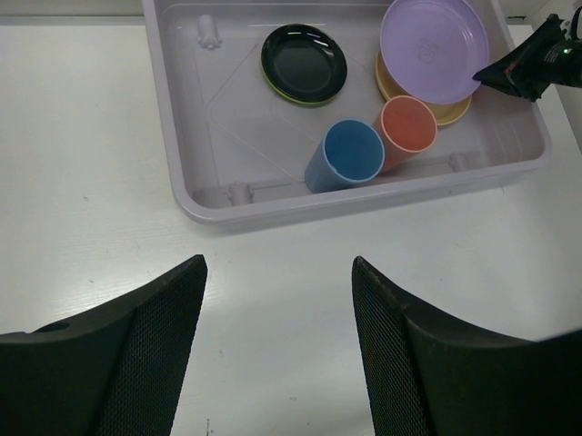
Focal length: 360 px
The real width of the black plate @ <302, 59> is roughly 14.9 cm.
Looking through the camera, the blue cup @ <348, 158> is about 53.6 cm away.
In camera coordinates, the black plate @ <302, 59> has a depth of 61.5 cm.
